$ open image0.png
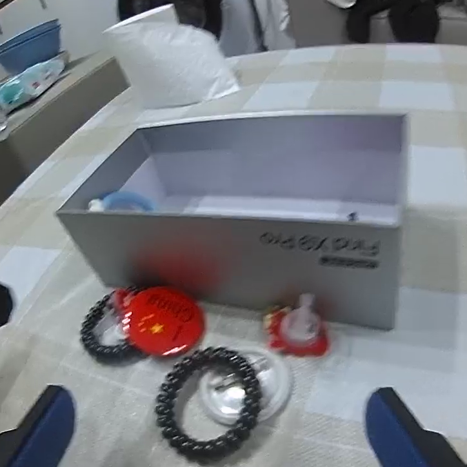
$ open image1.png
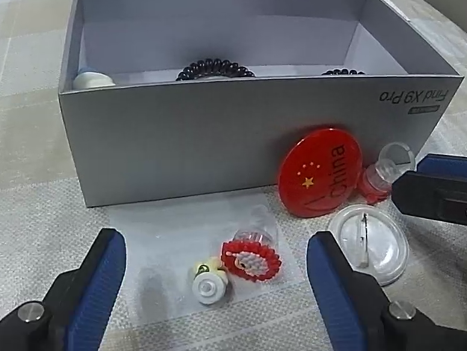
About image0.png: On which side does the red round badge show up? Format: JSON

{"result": "left"}

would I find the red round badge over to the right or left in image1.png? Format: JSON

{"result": "right"}

